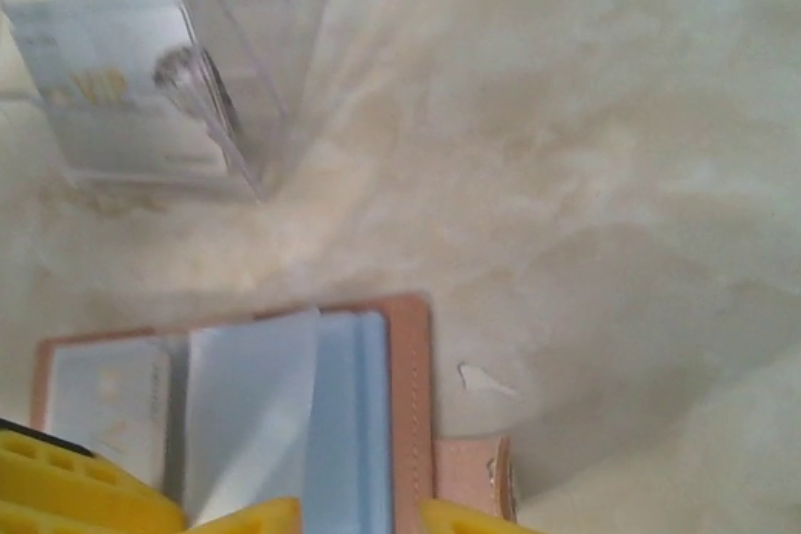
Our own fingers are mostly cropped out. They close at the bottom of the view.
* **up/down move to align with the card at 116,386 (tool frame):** 4.7 cm down
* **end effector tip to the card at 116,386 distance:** 14.6 cm
